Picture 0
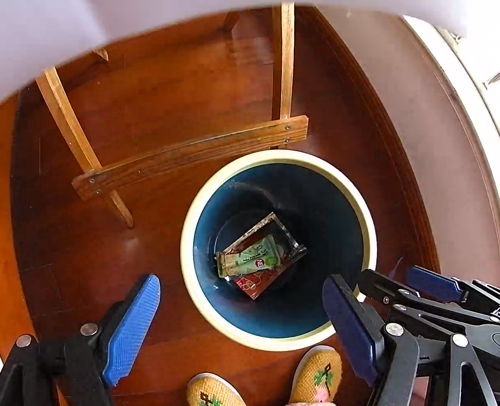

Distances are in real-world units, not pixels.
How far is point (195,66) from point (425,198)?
70.2 cm
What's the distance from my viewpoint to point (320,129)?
61.5 cm
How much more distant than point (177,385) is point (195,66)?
16.6 cm
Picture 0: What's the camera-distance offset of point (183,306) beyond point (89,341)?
43.7 cm
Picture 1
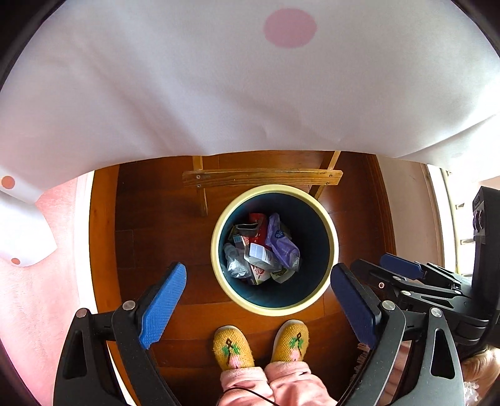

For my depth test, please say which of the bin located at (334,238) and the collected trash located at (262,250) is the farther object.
the collected trash
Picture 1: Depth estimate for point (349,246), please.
72.8 cm
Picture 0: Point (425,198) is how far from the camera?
53.6 cm
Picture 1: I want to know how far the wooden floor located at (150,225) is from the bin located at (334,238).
60.2 cm
